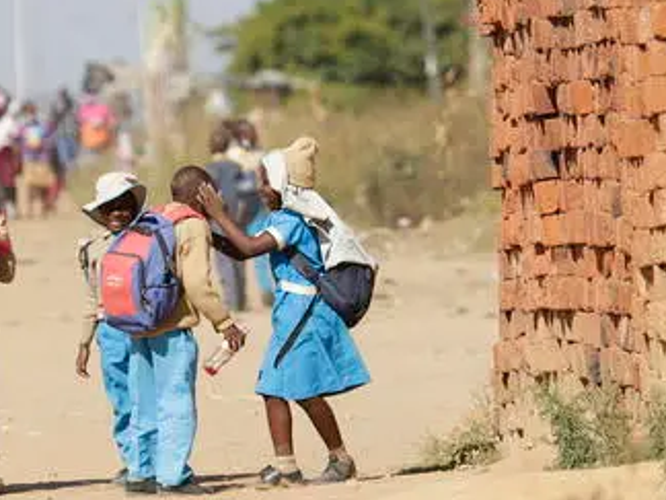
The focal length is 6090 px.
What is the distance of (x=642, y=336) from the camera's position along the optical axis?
22310 mm

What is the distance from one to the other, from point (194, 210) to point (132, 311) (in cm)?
79

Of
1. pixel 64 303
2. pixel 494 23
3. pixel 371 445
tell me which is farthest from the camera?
pixel 64 303

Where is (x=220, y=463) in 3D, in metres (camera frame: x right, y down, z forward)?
(-0.54, 1.04, 29.56)

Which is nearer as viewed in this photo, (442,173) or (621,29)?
(621,29)

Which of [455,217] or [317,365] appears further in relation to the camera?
[455,217]

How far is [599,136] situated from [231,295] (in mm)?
22398

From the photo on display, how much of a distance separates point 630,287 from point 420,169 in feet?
141

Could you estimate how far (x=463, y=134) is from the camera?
6667 cm

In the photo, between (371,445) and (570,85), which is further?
(371,445)

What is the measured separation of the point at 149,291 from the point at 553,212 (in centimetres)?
170

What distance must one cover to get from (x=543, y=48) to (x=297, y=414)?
10.4 meters

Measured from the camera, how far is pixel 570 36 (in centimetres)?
2420

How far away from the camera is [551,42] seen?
24.6 metres

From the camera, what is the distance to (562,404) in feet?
76.0

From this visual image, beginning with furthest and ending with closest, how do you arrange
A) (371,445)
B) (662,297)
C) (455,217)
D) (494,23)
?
(455,217) → (371,445) → (494,23) → (662,297)

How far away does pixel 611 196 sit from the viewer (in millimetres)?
23434

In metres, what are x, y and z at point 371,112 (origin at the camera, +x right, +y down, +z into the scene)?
(0.48, -1.75, 77.40)

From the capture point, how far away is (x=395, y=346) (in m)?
42.2

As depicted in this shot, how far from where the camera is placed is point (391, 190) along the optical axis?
2590 inches

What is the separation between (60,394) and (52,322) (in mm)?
10821

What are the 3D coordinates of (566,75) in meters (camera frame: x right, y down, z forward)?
(0.93, -0.70, 24.40)

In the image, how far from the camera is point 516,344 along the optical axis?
26038 millimetres
